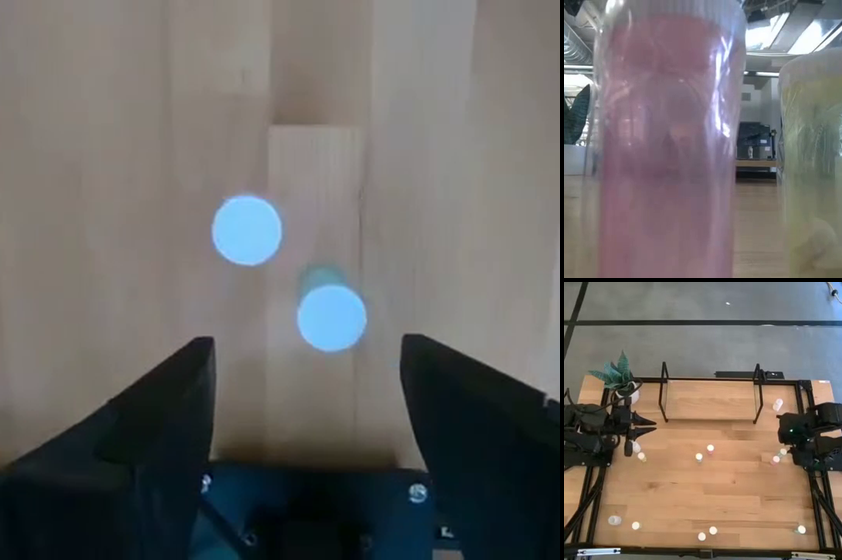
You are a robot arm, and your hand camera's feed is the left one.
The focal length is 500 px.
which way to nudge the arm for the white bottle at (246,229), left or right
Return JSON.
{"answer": "left"}
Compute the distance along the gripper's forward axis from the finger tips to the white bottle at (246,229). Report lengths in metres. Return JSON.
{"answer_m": 0.09}
